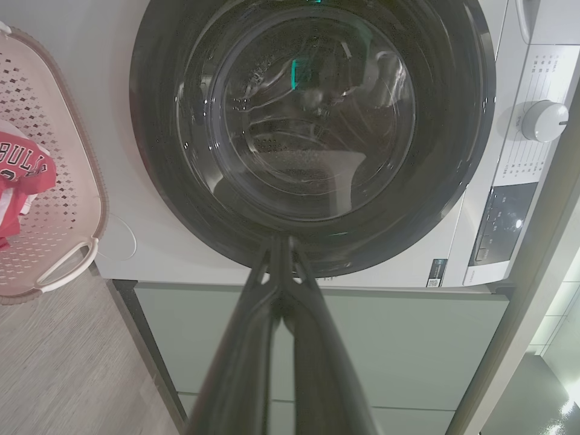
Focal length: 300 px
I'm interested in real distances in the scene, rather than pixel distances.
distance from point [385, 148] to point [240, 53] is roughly 0.253 m
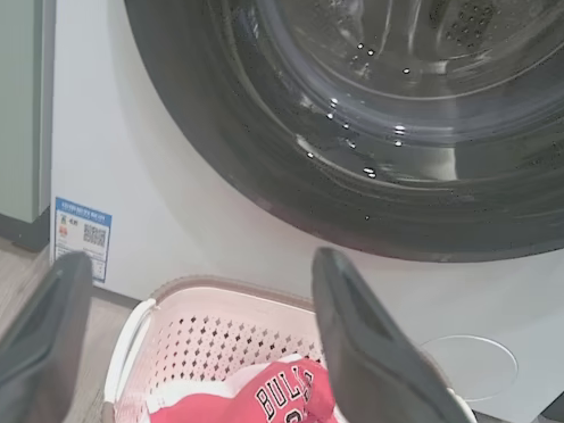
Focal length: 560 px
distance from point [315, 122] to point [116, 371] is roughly 0.266 m
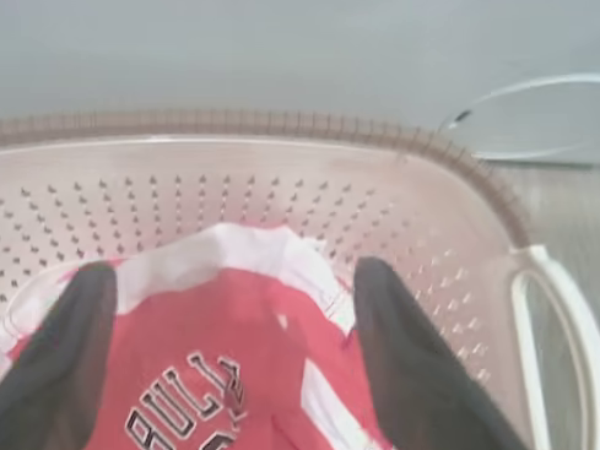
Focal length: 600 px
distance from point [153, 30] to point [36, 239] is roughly 0.139 m
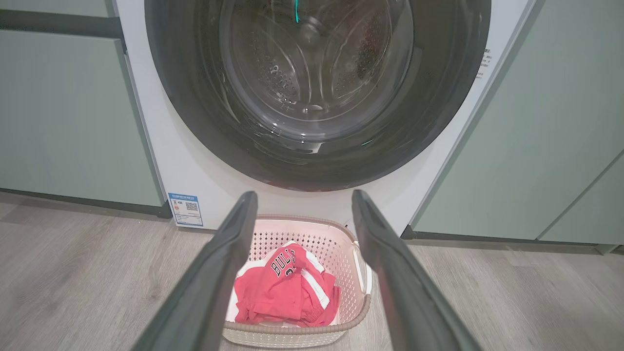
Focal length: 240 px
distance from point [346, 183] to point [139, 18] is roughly 0.434 m
